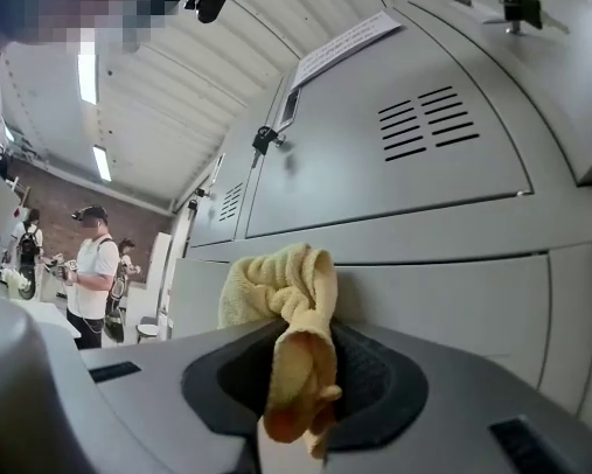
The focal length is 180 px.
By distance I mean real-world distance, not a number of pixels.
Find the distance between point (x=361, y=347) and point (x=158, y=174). Point (x=361, y=347) and point (x=158, y=174) are 4206mm apart.
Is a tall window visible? No.
